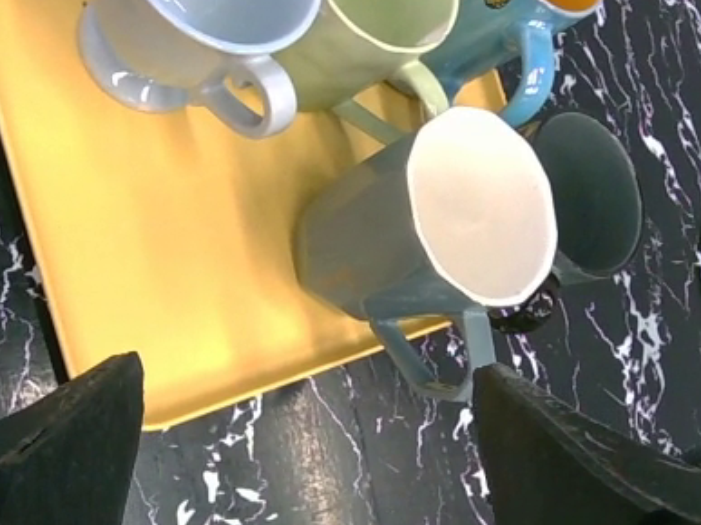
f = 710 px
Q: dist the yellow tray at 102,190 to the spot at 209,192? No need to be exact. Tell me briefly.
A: Roughly 5 cm.
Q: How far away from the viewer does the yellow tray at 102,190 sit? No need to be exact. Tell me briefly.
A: It's 32 cm away.
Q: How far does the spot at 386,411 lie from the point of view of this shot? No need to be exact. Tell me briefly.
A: That's 38 cm.
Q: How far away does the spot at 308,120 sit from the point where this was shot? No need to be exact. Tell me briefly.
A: It's roughly 39 cm from the lens.
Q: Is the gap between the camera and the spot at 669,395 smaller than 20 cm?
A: Nope.
